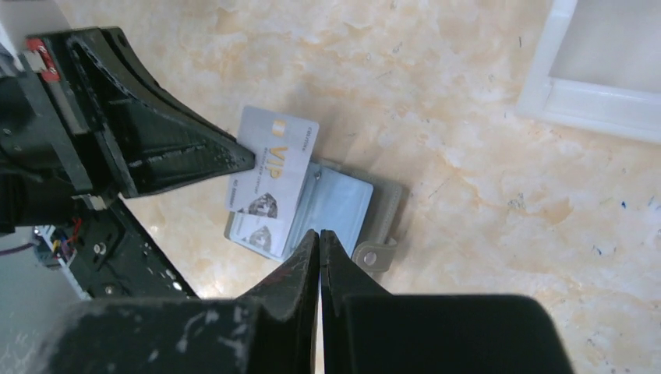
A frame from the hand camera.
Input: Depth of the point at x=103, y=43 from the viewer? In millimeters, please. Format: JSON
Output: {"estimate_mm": 188}
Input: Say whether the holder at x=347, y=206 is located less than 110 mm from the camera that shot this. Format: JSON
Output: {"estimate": false}
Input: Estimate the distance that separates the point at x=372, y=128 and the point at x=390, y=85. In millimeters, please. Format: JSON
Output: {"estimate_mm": 38}
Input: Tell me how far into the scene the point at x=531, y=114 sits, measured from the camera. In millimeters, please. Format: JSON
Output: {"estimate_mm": 215}
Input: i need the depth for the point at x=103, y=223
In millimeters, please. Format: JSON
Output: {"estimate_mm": 402}
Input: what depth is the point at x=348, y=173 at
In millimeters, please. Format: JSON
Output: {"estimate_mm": 293}
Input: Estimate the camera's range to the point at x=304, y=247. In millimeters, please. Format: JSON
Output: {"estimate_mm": 119}
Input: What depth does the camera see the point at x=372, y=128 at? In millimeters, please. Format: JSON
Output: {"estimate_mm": 287}
